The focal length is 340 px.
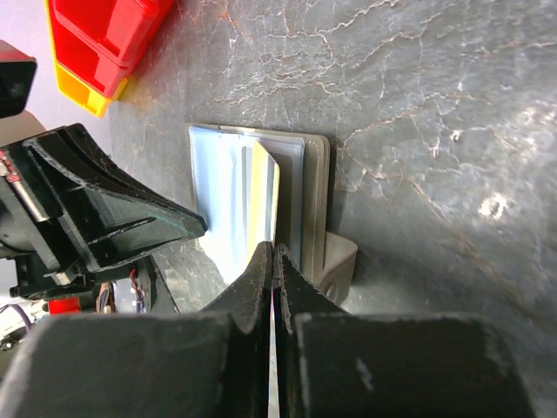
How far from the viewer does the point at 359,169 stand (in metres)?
0.131

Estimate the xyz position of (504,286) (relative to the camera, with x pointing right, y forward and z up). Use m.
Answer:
(0.062, 0.093, -0.021)

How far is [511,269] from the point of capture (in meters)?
0.091

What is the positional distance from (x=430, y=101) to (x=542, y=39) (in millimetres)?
30

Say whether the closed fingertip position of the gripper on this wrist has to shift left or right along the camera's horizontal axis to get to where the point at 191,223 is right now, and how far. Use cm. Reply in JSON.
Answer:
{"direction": "left", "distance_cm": 5.9}

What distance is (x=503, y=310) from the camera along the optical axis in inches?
3.68

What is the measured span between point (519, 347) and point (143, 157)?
43.0 centimetres

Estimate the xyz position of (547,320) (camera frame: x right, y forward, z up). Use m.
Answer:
(0.068, 0.085, -0.028)

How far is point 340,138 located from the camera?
0.137 m

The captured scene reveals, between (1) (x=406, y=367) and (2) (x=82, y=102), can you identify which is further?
(2) (x=82, y=102)

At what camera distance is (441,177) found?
0.340 feet

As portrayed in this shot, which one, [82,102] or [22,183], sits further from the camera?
[82,102]

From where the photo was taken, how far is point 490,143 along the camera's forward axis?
0.091 m

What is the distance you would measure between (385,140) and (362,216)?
1.20 inches

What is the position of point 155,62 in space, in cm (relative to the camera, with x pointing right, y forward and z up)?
(-12.1, 33.8, 14.7)

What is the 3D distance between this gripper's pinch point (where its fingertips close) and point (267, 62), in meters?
0.096

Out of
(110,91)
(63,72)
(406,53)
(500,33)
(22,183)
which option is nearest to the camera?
(500,33)

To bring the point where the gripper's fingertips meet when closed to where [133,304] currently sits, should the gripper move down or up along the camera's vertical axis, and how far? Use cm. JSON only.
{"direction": "down", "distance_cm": 14.2}

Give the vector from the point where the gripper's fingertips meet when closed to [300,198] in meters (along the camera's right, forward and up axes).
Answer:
(0.013, 0.003, 0.023)

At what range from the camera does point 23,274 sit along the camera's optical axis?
0.818 ft

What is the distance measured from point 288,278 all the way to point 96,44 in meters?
0.321

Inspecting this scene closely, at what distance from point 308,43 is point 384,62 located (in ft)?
0.143

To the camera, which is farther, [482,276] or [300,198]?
[300,198]

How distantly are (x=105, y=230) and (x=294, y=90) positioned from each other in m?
0.173

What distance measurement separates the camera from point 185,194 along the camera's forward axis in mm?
309

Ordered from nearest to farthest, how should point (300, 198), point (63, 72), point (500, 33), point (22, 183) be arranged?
point (500, 33) → point (300, 198) → point (22, 183) → point (63, 72)

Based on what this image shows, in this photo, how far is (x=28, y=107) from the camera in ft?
2.051
